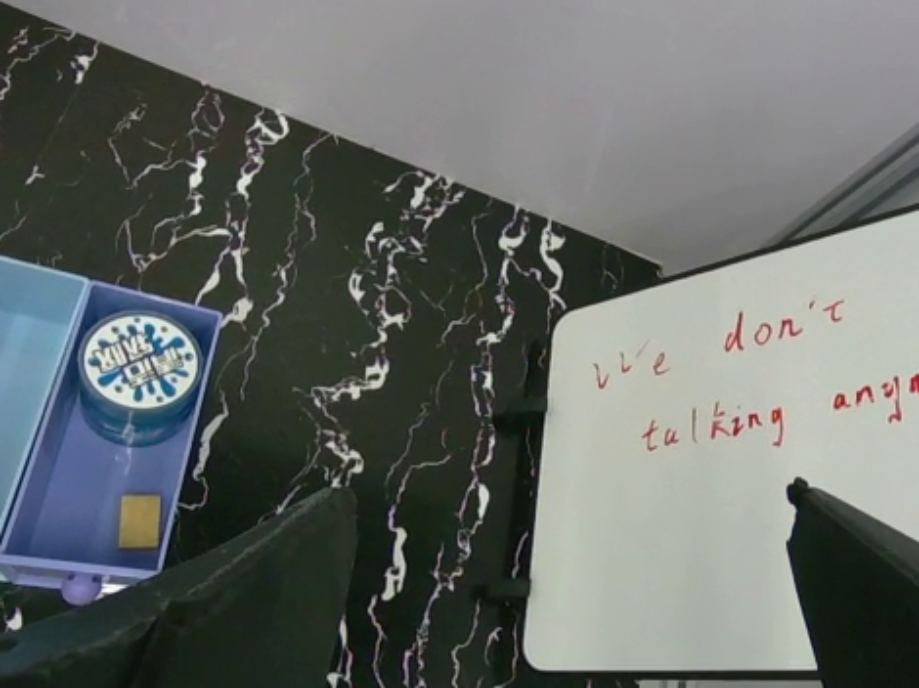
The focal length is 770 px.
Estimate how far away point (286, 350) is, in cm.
56.1
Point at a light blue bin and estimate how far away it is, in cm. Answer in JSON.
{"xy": [8, 313], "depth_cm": 48.0}
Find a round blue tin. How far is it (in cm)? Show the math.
Location: (139, 358)
Edges: (140, 311), (140, 444)
Span in the image = 444 - 311 = 133 px
True span ≈ 8.2 cm
Depth = focal length · true span / span in the image = 770 · 8.2 / 133 = 47.5 cm
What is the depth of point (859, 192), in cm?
62.1
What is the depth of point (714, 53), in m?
0.532
